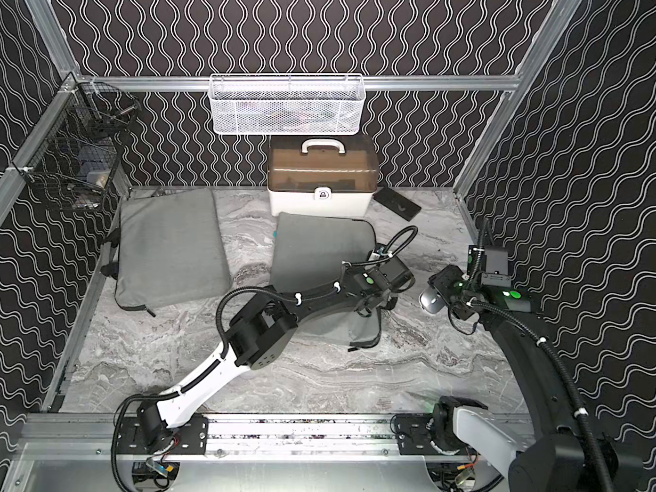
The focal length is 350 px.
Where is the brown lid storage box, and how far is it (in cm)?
(318, 175), 98.2 cm
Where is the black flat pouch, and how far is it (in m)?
(399, 205), 1.155 m
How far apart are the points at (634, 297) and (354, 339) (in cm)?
53.5
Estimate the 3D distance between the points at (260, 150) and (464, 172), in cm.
70.2
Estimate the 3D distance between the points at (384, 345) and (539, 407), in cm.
44.9
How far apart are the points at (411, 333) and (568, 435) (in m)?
0.505
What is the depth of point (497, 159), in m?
1.077
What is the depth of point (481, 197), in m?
1.161
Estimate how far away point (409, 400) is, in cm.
80.8
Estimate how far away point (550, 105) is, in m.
0.866
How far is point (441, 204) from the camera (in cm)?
119.3
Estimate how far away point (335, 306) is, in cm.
65.7
